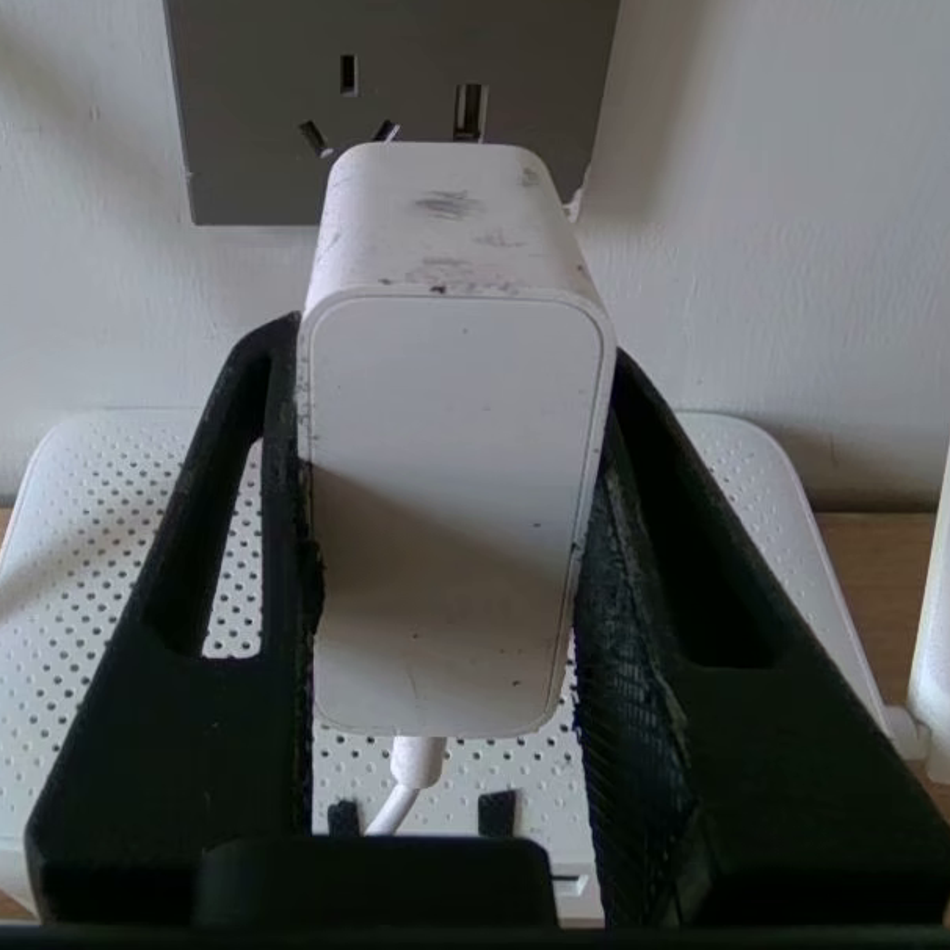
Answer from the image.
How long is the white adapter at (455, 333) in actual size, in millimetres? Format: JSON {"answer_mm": 71}
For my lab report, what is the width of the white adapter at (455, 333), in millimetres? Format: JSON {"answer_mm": 30}
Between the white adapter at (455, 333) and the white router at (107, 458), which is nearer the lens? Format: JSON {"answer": "white adapter"}
